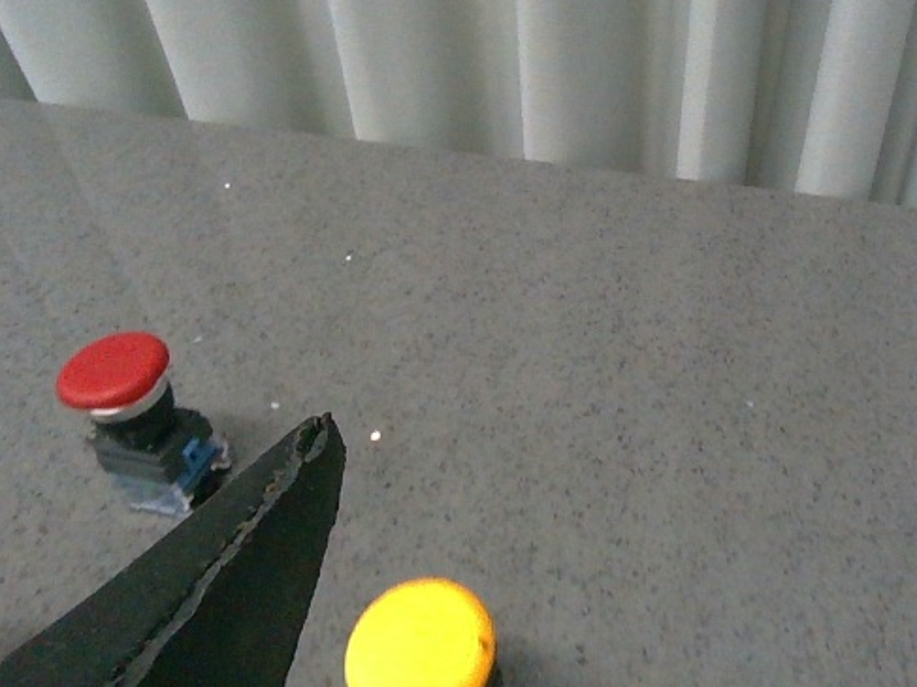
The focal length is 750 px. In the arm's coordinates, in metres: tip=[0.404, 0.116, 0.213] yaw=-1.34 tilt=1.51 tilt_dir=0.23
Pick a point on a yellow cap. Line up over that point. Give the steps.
Yellow cap: at (420, 644)
Where the gripper would land: below the image
Gap right in the image ≈ -0.051 m
Gap up in the image ≈ 0.037 m
Image right, in the arm's axes = (cos(yaw), sin(yaw)) = (cos(-1.34), sin(-1.34)) = (0.229, -0.973)
Image up, in the arm's axes = (-sin(yaw), cos(yaw)) = (0.973, 0.229)
Move = gap right × image right + gap up × image up = -0.051 × (0.229, -0.973) + 0.037 × (0.973, 0.229) = (0.024, 0.058) m
Target = tip + move = (0.404, 0.116) + (0.024, 0.058) = (0.428, 0.174) m
Distance to move = √(0.024² + 0.058²) = 0.063 m
Lined up to begin with (within 0.02 m)? 0.063 ≥ 0.02, so no
